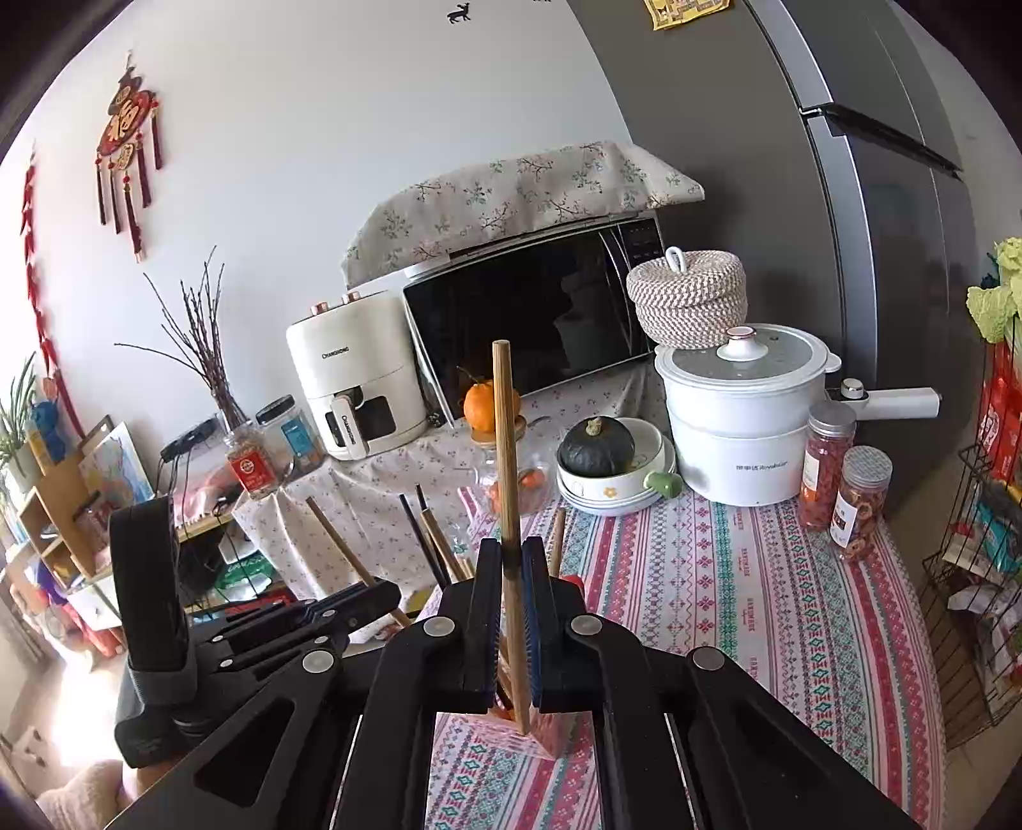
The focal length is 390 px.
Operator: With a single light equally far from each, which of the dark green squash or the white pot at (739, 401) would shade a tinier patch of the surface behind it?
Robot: the dark green squash
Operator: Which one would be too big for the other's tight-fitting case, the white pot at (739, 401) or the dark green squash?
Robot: the white pot
